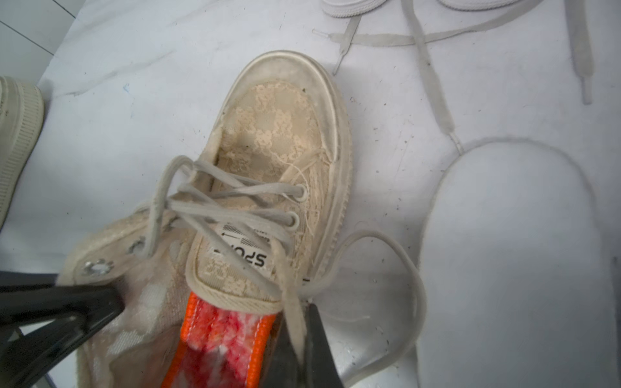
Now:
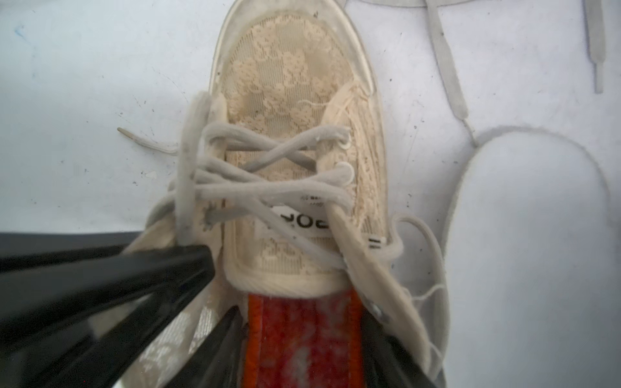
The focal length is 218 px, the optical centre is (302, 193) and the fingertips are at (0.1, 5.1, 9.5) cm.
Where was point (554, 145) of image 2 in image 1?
[535, 152]
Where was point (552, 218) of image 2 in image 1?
[531, 220]
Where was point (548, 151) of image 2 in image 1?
[529, 159]
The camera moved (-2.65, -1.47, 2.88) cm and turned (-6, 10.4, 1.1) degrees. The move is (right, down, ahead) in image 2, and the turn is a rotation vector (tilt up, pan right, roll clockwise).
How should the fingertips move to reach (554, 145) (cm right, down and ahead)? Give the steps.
Same point in image 1: (535, 152)
Lens distortion: small
Corrected for the turn = (535, 152) rotated by (6, -10.4, -1.1) degrees = (467, 132)
Disparity in x = 467 − 554 = -87 px
Pixels from centre = 467 − 302 = 165 px
Depth = (focal length × move right − pixels from centre × move ahead) ÷ disparity = (218 × (-2.65) − 165 × 2.88) ÷ (-87) = (-577.7 − 475.2) ÷ (-87) = -1052.9 ÷ (-87) = 12.1 cm
Right of the camera ≈ 14.1 cm
Down from the camera ≈ -2.5 cm
Offset = (right, down, depth) − fingertips = (14.1, -2.5, 12.1) − (0.1, 5.1, 9.5) = (14.0, -7.6, 2.6) cm
If I closed now, would that point be between the fingertips? no
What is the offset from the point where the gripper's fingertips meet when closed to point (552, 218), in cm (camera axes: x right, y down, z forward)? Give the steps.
Same point in image 1: (531, 220)
Lens distortion: small
Corrected for the turn = (531, 220) rotated by (6, -10.4, -1.1) degrees = (460, 191)
Disparity in x = 460 − 552 = -92 px
Pixels from centre = 460 − 302 = 158 px
Depth = (focal length × move right − pixels from centre × move ahead) ÷ disparity = (218 × (-2.65) − 158 × 2.88) ÷ (-92) = (-577.7 − 455.04) ÷ (-92) = -1032.74 ÷ (-92) = 11.2 cm
Right of the camera ≈ 13.0 cm
Down from the camera ≈ 1.2 cm
Offset = (right, down, depth) − fingertips = (13.0, 1.2, 11.2) − (0.1, 5.1, 9.5) = (12.9, -3.9, 1.7) cm
If I closed now, would that point be between the fingertips? no
